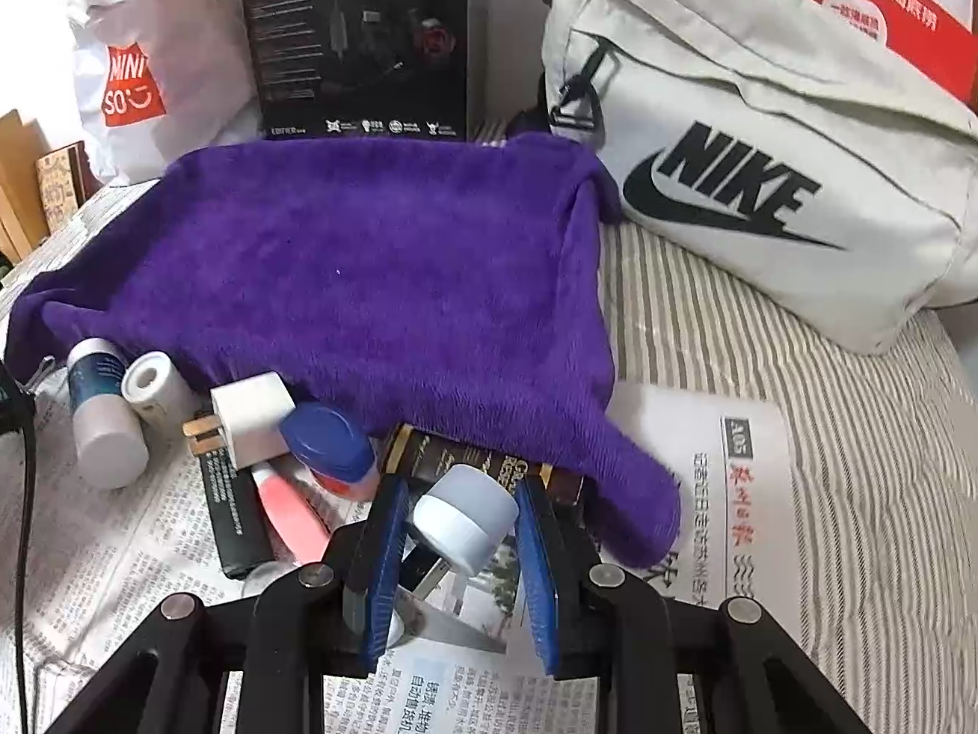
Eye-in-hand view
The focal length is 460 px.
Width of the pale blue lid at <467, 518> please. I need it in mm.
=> 22
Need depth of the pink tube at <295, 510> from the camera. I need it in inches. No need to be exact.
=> 6
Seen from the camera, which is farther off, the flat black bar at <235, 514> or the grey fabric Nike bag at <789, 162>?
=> grey fabric Nike bag
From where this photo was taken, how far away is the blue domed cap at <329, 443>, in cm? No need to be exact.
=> 15
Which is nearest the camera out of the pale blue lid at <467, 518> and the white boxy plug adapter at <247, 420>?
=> pale blue lid
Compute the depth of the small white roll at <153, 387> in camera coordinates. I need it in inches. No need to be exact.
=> 7
